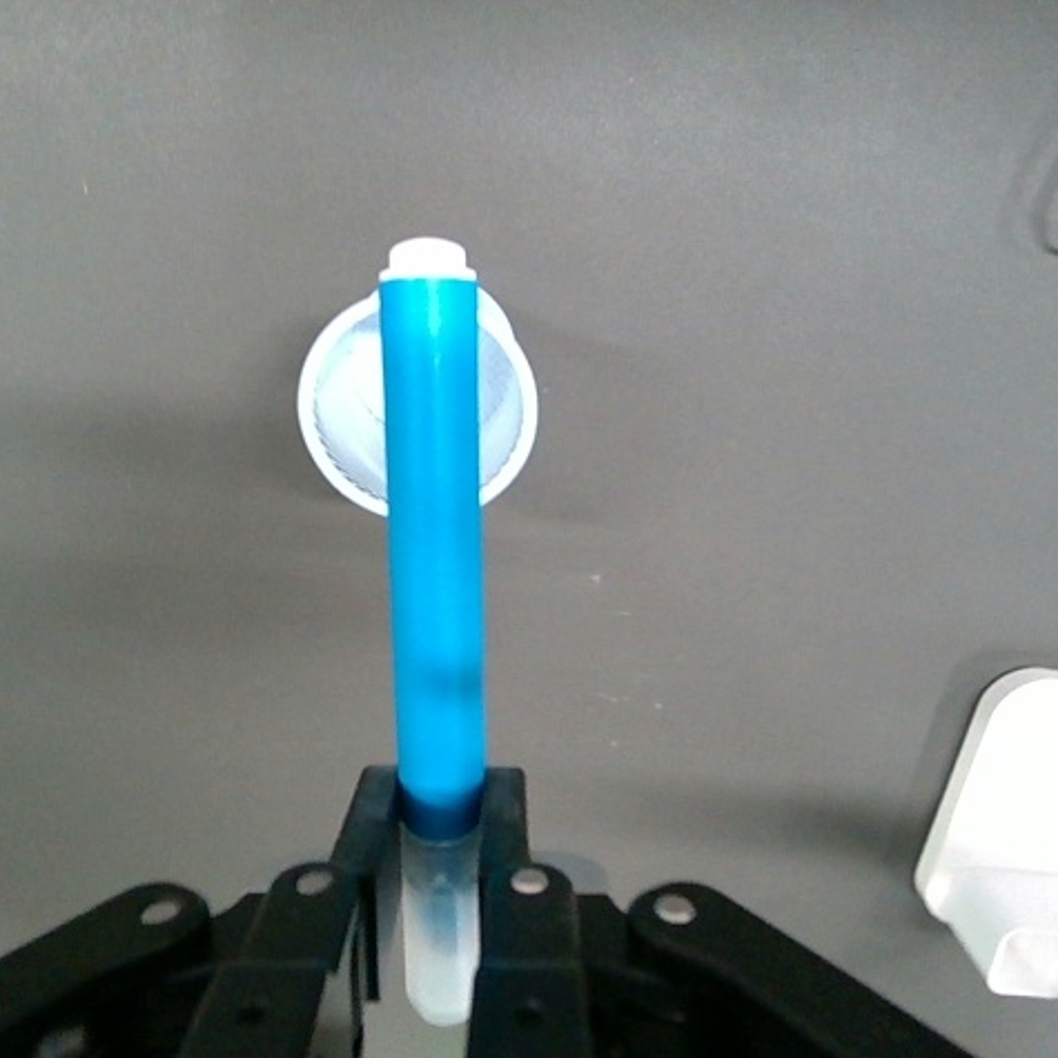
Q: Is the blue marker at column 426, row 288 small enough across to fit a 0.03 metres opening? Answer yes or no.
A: Yes.
